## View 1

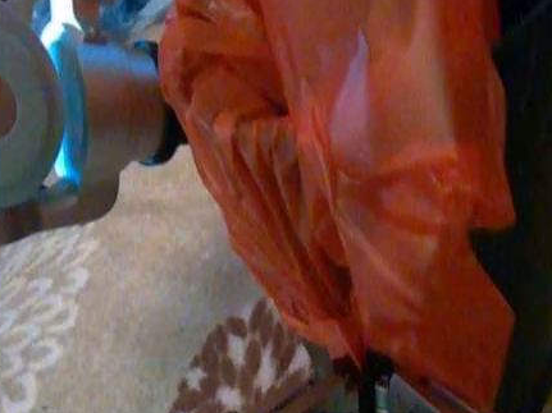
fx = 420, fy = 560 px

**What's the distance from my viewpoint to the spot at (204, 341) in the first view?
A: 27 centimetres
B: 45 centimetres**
B: 45 centimetres

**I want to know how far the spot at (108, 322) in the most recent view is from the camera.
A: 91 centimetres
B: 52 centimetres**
B: 52 centimetres

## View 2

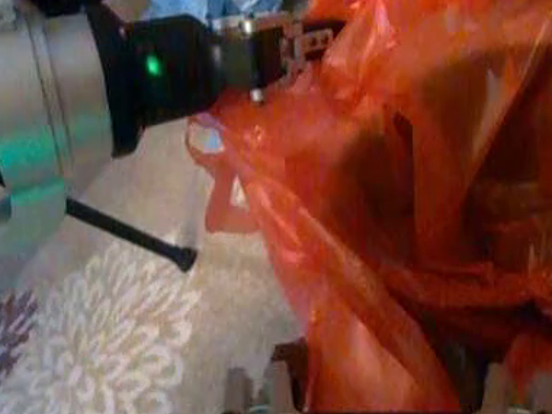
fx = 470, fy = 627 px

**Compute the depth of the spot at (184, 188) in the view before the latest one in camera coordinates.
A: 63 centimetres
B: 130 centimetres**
A: 63 centimetres

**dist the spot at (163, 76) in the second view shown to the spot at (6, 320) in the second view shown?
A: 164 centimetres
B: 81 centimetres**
B: 81 centimetres

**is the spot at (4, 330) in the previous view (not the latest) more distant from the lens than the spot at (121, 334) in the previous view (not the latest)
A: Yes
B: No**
A: Yes

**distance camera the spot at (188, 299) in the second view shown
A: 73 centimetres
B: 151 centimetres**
A: 73 centimetres

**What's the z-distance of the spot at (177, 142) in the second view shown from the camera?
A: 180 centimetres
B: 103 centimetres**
B: 103 centimetres

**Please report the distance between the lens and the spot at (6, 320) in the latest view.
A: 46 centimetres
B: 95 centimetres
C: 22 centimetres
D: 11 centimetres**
B: 95 centimetres

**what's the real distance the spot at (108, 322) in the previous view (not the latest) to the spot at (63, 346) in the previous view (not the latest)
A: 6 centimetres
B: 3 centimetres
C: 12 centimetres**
A: 6 centimetres

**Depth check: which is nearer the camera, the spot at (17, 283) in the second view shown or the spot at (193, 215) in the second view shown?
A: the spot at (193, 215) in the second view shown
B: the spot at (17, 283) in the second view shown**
A: the spot at (193, 215) in the second view shown

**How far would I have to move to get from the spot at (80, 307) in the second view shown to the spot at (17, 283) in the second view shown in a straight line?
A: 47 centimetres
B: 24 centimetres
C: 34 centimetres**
B: 24 centimetres

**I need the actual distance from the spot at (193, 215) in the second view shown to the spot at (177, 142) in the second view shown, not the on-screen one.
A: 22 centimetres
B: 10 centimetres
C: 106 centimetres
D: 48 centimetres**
A: 22 centimetres

